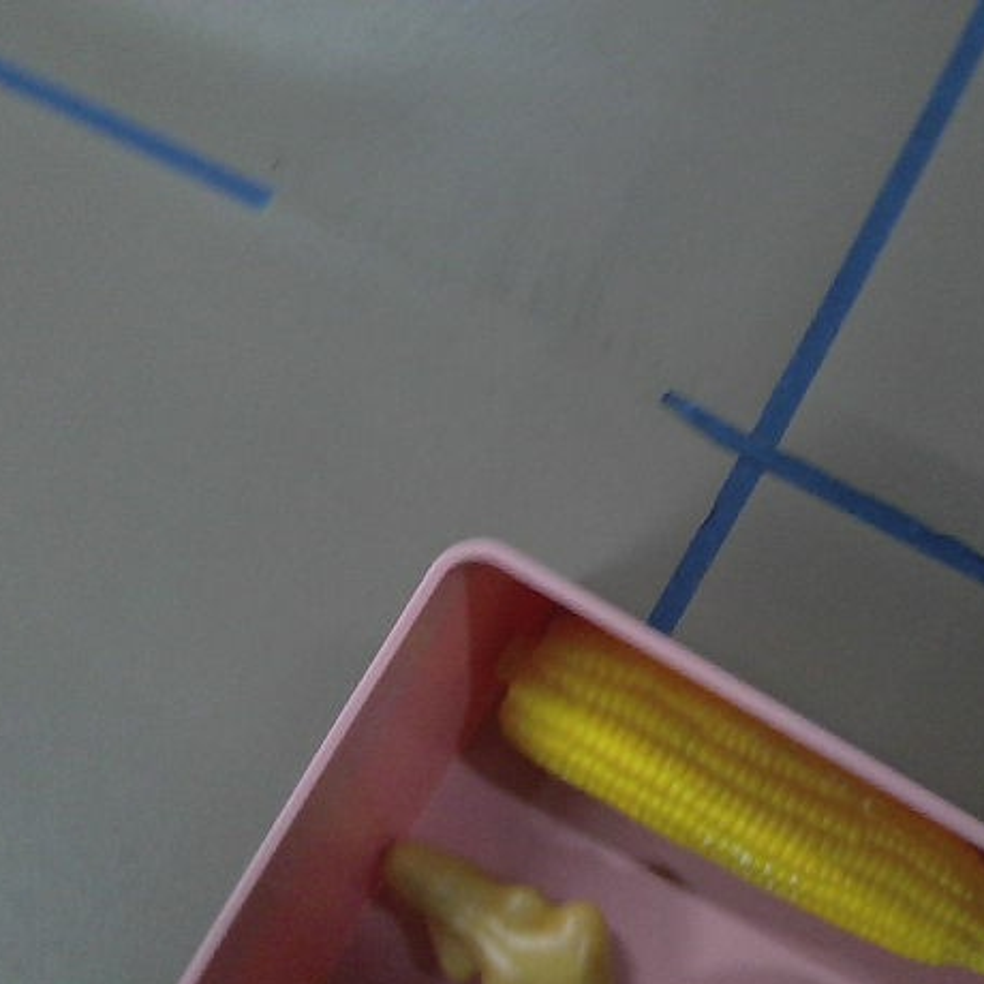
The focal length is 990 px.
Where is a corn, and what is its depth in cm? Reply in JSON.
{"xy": [775, 803], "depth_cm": 28.5}
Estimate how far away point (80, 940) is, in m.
0.365
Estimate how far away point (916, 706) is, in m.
0.328
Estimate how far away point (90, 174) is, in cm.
38.9
